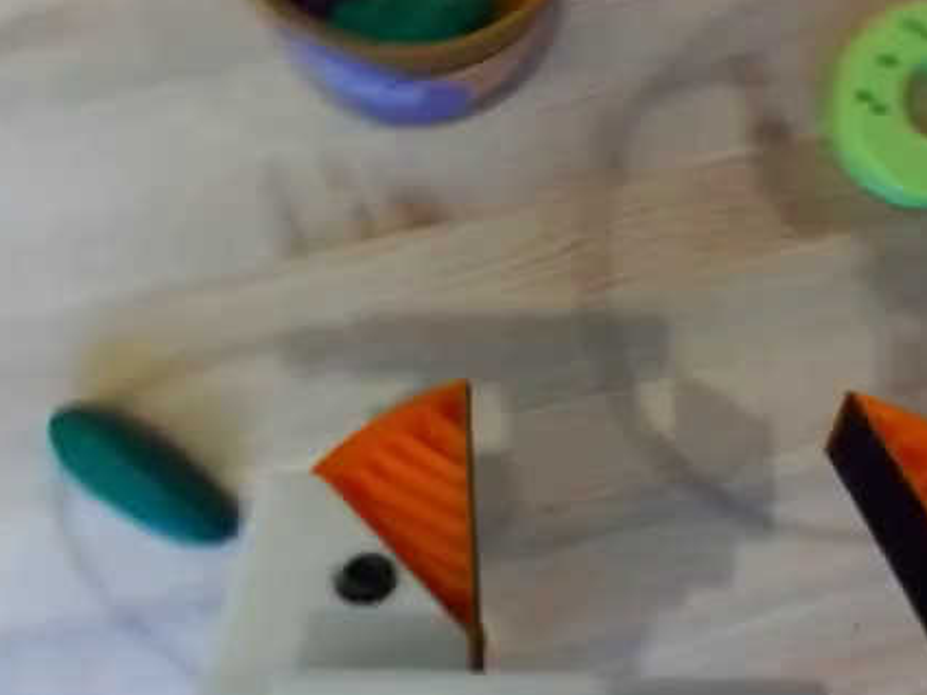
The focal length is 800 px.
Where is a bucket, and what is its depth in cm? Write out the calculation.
Location: (425, 81)
Opposite edges: (291, 59), (530, 59)
Span in pixels = 530 − 291 = 239 px
Real span ≈ 9.5 cm
Depth = focal length × real span / span in pixels = 800 × 9.5 / 239 = 31.8 cm
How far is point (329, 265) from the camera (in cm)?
36.0
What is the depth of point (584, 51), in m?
0.365
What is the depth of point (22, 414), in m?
0.355
